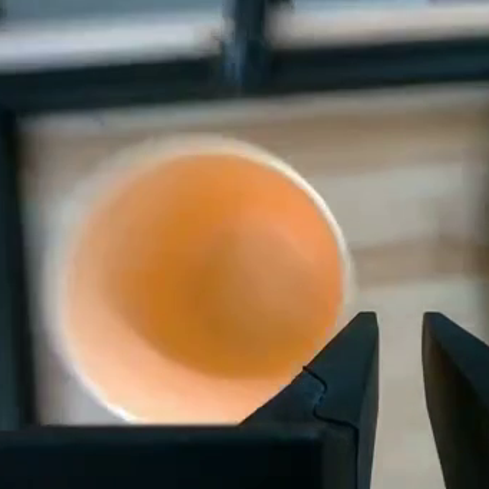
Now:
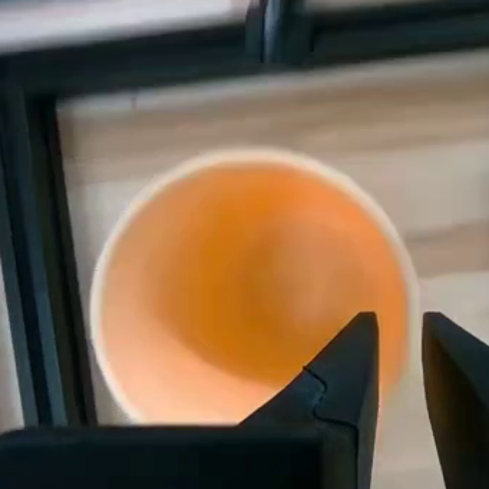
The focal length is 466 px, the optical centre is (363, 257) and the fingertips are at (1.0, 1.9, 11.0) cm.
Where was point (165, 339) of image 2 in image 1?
[127, 335]
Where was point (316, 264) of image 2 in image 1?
[267, 271]
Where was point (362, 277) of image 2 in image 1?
[313, 281]
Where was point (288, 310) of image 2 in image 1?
[243, 311]
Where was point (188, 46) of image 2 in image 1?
[157, 75]
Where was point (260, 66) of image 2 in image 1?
[226, 91]
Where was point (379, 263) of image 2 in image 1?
[329, 266]
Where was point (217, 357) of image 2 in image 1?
[177, 354]
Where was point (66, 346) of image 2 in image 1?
[16, 349]
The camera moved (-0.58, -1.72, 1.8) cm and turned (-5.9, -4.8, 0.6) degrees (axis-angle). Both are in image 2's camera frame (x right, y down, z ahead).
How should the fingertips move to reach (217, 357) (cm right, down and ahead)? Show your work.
Same point in image 1: (177, 354)
Lens distortion: small
Corrected for the turn = (177, 354) rotated by (5.9, 4.8, -0.6) degrees = (224, 304)
Disparity in y = 304 - 357 = -53 px
Pixels from centre = 304 - 257 = 47 px
Depth = (focal length × move down - pixels from centre × move ahead) / disparity = (466 × (-1.72) - 47 × 1.8) / (-53) = (-801.52 - 84.6) / (-53) = -886.12 / (-53) = 16.7 cm
Right of the camera = (x - centre x) × depth / focal length = (217 - 363) × 16.7 / 466 = -5.2 cm
Down from the camera = (y - centre y) × depth / focal length = (357 - 257) × 16.7 / 466 = 3.6 cm
Offset = (right, down, depth) - fingertips = (-5.2, 3.6, 16.7) - (1.0, 1.9, 11.0) = (-6.2, 1.7, 5.7) cm
Between the fingers? no
